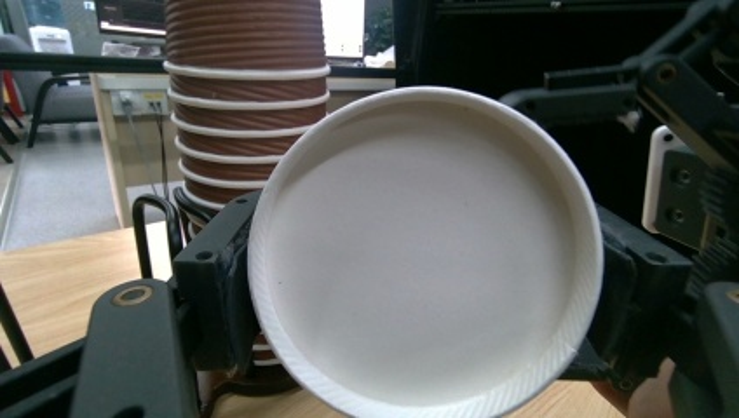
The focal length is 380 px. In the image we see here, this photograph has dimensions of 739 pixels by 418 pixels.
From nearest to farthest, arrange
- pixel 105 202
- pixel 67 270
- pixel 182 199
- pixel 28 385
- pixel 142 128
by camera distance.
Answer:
pixel 28 385 < pixel 182 199 < pixel 67 270 < pixel 142 128 < pixel 105 202

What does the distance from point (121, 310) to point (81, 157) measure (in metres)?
3.30

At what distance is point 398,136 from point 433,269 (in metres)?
0.03

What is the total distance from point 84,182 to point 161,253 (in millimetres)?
2379

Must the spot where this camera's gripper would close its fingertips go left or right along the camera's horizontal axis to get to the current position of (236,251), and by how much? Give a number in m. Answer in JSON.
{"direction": "left", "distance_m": 0.038}

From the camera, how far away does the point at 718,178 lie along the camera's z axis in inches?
4.62

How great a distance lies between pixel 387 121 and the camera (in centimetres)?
7.9

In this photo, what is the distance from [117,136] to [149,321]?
151.7 centimetres

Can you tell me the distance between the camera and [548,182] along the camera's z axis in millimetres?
79

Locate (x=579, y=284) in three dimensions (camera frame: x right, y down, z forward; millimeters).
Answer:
(42, 15, 76)

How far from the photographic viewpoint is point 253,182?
196 millimetres

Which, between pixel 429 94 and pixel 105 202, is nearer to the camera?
pixel 429 94

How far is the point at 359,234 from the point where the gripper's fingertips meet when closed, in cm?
3.4

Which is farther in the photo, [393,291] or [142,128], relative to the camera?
[142,128]

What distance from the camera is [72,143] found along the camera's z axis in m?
2.96

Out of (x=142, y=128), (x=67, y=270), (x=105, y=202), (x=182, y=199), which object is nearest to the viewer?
(x=182, y=199)

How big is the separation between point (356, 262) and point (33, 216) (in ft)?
7.75

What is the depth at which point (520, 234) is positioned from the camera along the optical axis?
0.263ft

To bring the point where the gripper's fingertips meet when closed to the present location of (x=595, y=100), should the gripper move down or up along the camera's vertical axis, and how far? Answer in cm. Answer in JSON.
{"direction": "up", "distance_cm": 3.9}

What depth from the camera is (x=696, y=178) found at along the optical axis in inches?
6.00

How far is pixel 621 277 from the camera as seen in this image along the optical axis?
7.5cm

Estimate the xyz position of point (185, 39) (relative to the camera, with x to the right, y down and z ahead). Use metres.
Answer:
(-0.086, -0.079, 0.175)

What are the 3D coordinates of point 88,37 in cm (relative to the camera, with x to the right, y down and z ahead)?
(-256.0, -156.4, 340.8)

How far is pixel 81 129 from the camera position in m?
3.34

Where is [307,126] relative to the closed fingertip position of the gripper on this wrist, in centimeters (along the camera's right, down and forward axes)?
(-4.3, -5.2, 8.7)

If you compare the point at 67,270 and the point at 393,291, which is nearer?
the point at 393,291

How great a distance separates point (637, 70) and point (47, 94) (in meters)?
3.55
